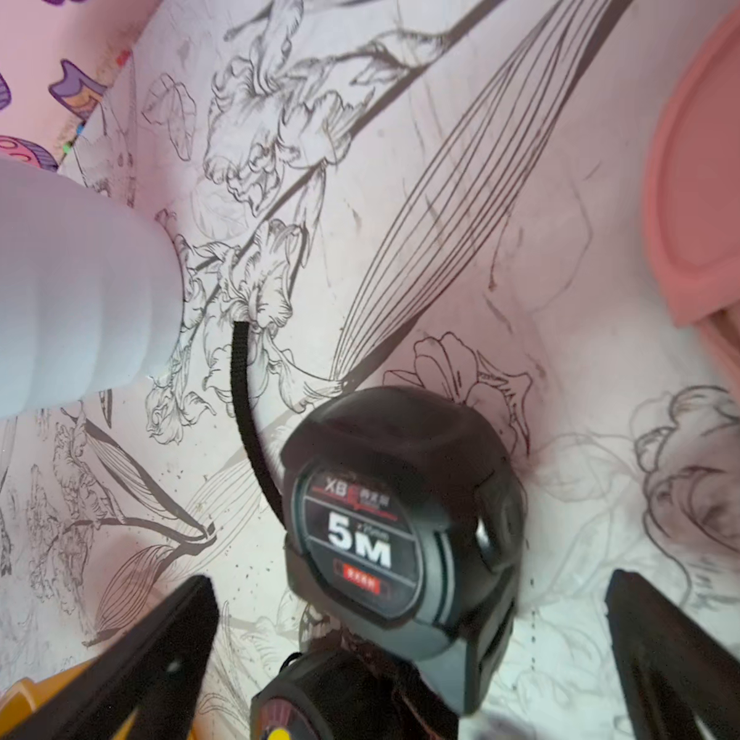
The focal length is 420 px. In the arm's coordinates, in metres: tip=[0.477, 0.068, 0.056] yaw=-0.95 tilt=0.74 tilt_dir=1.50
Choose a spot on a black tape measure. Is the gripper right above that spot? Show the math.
Black tape measure: at (399, 510)
Where the gripper would land: (424, 591)
Error right in the picture ~ -0.005 m
Error up in the picture ~ 0.018 m
Picture right, in the arm's axes = (cos(yaw), sin(yaw)) = (cos(-0.95), sin(-0.95)) = (0.582, -0.813)
Picture up, in the arm's axes = (-sin(yaw), cos(yaw)) = (0.813, 0.582)
Move = error right * picture right + error up * picture up = -0.005 * (0.582, -0.813) + 0.018 * (0.813, 0.582) = (0.012, 0.015) m
Target = tip + move = (0.477, 0.068) + (0.012, 0.015) = (0.489, 0.083) m
Distance to move = sqrt(0.012**2 + 0.015**2) = 0.019 m
Lined up (within 0.02 m)? 0.019 < 0.02, so yes
